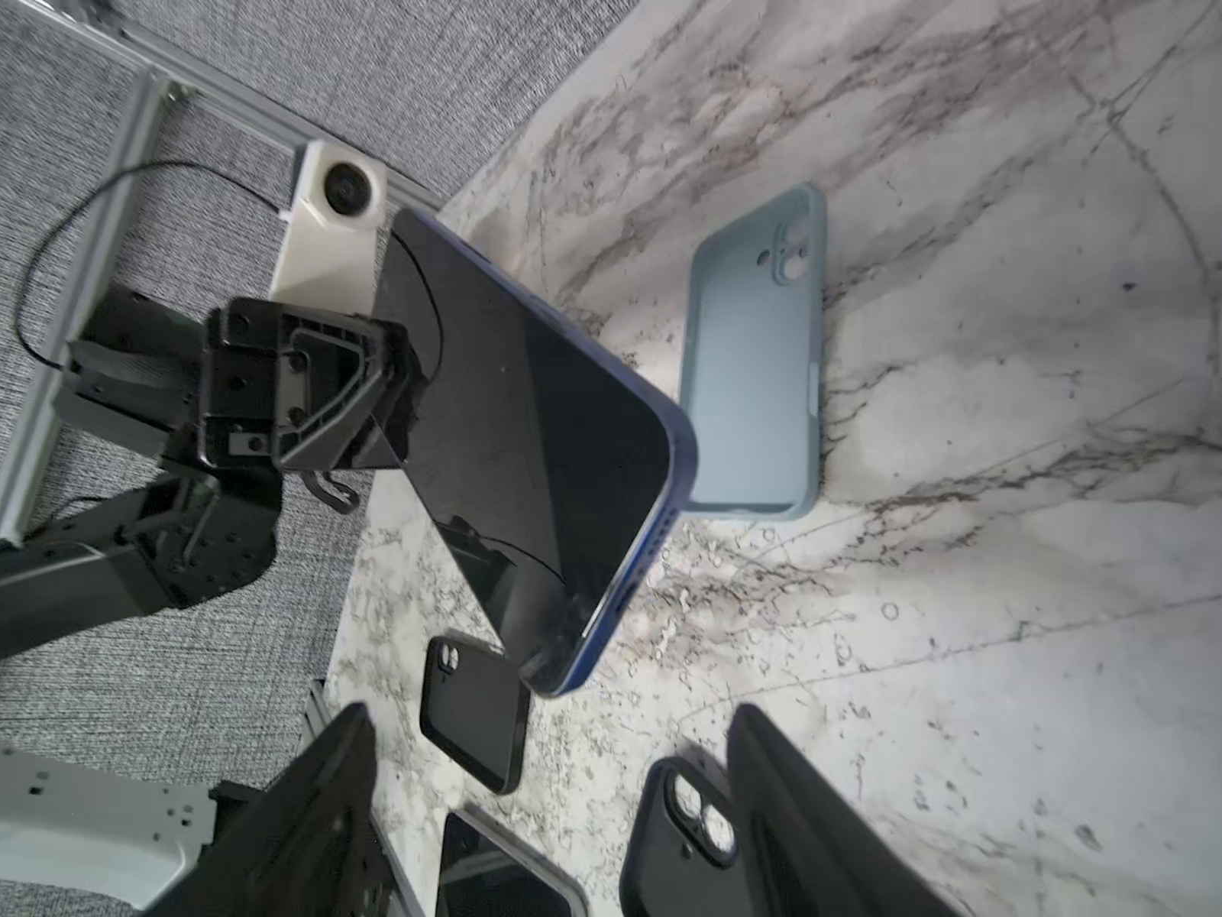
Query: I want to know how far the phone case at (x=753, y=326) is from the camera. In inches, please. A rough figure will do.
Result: That's 10 inches.
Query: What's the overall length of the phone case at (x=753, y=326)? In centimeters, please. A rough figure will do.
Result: It's about 15 centimeters long.
